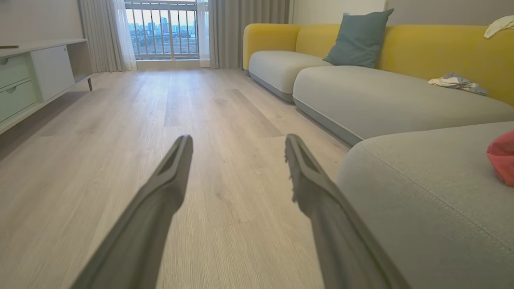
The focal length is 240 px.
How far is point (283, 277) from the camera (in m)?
0.62
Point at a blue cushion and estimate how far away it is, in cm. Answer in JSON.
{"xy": [357, 48], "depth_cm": 179.0}
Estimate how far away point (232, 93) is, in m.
2.31
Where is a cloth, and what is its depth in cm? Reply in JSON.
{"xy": [451, 81], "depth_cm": 112.6}
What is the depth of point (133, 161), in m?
1.16
